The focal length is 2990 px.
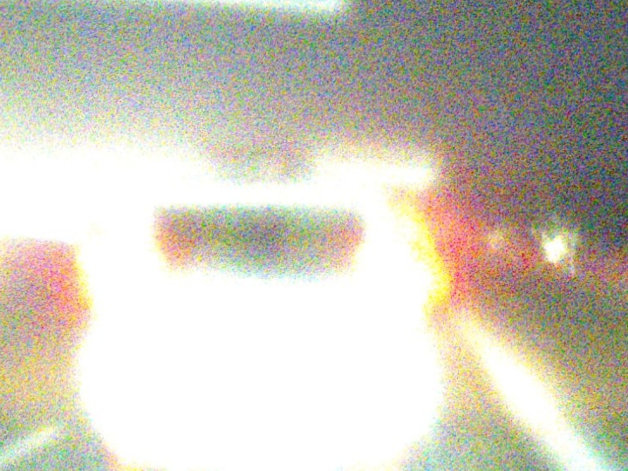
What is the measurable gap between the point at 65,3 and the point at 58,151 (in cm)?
227

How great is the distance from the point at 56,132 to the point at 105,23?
184 centimetres

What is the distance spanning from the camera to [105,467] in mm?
14561

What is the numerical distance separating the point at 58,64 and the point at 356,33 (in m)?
4.61

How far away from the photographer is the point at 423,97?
46039 millimetres

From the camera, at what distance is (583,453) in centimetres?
2056

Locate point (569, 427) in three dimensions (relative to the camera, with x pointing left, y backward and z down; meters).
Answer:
(-2.00, -23.41, 1.50)

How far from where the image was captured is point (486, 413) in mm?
14646

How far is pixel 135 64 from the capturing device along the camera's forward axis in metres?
46.2

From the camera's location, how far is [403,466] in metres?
14.6

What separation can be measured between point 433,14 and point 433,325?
3137 centimetres

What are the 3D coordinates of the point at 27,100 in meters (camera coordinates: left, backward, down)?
(4.39, -46.10, -2.06)

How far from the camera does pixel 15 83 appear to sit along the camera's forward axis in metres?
46.3

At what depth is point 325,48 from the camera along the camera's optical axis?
46001mm

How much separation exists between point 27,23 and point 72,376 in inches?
1254

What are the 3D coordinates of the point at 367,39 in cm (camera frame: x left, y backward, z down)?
(-83, -4597, -298)

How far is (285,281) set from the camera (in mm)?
14698
